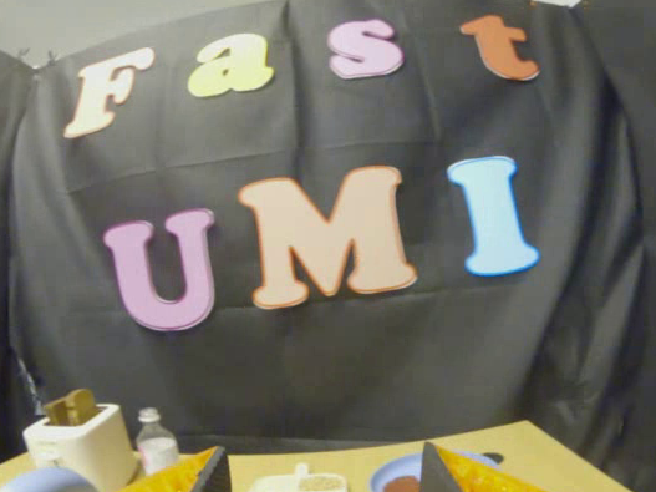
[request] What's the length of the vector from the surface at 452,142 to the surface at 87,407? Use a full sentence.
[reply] Taking depth into account, the surface at 452,142 and the surface at 87,407 are 100.1 centimeters apart.
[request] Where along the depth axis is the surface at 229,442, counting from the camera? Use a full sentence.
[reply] The range from the camera to the surface at 229,442 is 85.3 centimeters.
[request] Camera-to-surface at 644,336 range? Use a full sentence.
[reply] Seen from the camera, the surface at 644,336 lies at a depth of 73.4 centimeters.
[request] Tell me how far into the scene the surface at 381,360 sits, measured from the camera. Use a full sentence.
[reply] The distance between the lens and the surface at 381,360 is 84.2 centimeters.
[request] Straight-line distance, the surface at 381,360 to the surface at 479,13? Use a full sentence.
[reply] The segment joining the surface at 381,360 and the surface at 479,13 has a length of 117.0 centimeters.
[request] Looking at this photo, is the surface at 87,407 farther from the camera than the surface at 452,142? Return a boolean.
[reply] False
